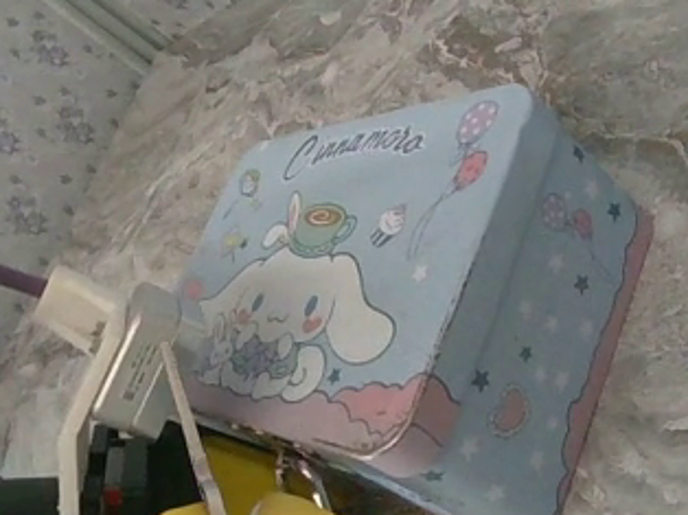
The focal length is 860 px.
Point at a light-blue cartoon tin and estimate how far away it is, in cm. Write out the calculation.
Position in the image: (410, 277)
Edge pixels: (344, 465), (491, 90)
Span in the image = sqrt((491 - 344)^2 + (465 - 90)^2) = 403 px
True span ≈ 13.0 cm
Depth = focal length * true span / span in the image = 860 * 13.0 / 403 = 27.7 cm
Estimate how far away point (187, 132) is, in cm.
71.6
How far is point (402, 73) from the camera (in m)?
0.492
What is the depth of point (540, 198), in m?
0.262
